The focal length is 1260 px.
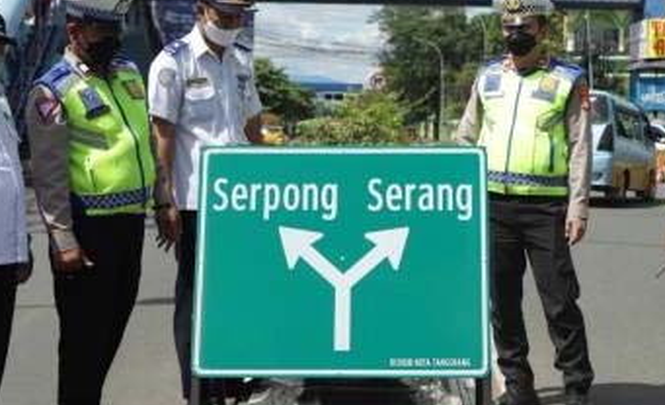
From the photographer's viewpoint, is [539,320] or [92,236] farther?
[539,320]

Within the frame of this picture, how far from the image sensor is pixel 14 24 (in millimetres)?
23570

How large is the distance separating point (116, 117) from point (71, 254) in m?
0.60

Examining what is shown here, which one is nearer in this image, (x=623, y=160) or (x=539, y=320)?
(x=539, y=320)

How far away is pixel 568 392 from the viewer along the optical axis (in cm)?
600

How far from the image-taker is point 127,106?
526cm

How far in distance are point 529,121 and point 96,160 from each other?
207cm

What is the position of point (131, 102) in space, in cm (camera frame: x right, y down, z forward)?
(-84, -42, 527)

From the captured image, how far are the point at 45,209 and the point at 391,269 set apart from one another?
4.61ft

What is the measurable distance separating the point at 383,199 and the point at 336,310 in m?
0.47

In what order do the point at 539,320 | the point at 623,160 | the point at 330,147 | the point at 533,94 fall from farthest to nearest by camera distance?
1. the point at 623,160
2. the point at 539,320
3. the point at 533,94
4. the point at 330,147

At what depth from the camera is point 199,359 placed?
191 inches

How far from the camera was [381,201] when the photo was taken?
495cm

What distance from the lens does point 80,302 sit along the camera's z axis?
522cm

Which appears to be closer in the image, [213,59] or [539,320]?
[213,59]

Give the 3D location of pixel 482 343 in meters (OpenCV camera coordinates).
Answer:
(0.57, 0.54, 4.78)

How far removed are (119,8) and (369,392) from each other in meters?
1.91

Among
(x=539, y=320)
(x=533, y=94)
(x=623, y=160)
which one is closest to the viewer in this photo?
(x=533, y=94)

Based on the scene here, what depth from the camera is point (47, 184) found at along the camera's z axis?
199 inches

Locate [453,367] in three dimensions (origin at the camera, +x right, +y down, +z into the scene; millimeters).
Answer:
(463, 631, 4807)

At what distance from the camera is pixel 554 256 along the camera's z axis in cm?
590

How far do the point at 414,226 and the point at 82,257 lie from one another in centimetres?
134

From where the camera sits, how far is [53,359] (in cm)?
776
